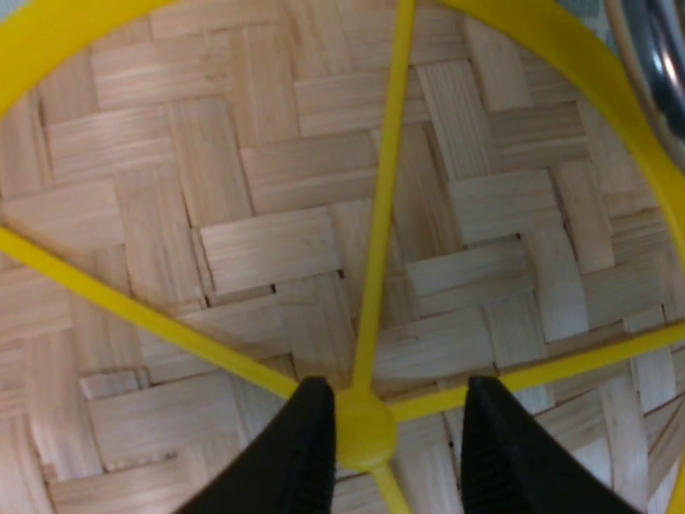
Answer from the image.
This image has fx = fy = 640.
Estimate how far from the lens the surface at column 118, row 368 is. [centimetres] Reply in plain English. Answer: Relative to the camera, the surface at column 118, row 368 sits at a depth of 13.5 centimetres.
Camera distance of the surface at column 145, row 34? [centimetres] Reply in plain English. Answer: The surface at column 145, row 34 has a depth from the camera of 14.4 centimetres.
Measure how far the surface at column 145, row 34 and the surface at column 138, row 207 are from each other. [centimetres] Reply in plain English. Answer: In the real scene, the surface at column 145, row 34 and the surface at column 138, row 207 are separated by 3.8 centimetres, point to point.
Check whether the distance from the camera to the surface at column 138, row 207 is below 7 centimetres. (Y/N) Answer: N
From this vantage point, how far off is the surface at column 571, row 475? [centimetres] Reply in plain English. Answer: The z-distance from the camera to the surface at column 571, row 475 is 8.1 centimetres.
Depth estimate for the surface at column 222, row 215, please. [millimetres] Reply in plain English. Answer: The estimated depth of the surface at column 222, row 215 from the camera is 139 millimetres.
